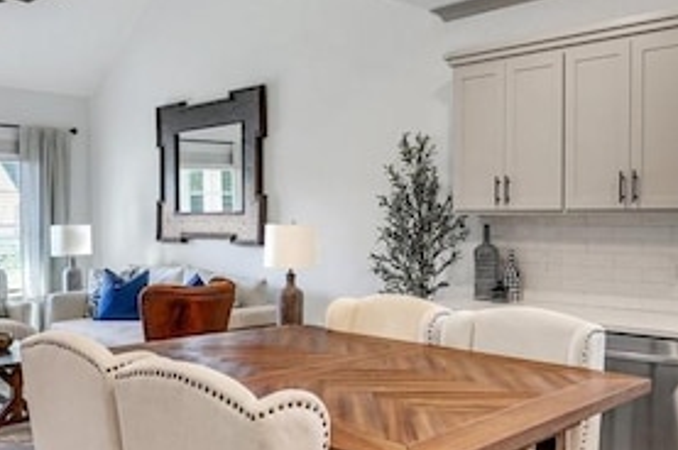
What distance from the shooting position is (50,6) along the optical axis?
21.9 ft

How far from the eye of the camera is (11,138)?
7.60 metres

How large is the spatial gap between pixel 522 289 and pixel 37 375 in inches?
117

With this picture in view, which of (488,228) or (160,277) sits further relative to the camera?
(160,277)

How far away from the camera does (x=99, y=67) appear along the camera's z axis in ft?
25.7

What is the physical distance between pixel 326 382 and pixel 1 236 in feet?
21.4

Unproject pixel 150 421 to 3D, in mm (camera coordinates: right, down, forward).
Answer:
(-400, 418, 1566)

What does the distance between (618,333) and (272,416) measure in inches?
93.7

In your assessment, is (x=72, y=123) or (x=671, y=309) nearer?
(x=671, y=309)

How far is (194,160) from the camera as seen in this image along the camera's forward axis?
22.1 feet

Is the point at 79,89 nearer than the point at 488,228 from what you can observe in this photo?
No

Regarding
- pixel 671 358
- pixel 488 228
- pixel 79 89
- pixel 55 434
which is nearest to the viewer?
pixel 55 434

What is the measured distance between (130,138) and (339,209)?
3.15 meters

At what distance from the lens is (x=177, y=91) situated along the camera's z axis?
6948 mm

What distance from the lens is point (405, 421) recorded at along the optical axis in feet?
5.52

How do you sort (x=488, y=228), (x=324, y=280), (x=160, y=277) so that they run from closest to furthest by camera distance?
(x=488, y=228) < (x=324, y=280) < (x=160, y=277)

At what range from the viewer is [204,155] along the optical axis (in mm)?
6634

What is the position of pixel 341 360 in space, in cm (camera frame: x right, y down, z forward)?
(1, 44, 239)

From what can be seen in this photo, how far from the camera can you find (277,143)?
5.94 meters

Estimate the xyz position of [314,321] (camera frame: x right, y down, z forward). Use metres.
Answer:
(-0.19, 0.73, 5.58)

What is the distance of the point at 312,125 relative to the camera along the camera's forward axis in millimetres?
5636

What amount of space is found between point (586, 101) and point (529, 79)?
0.34 meters

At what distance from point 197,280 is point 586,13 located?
3.71 metres
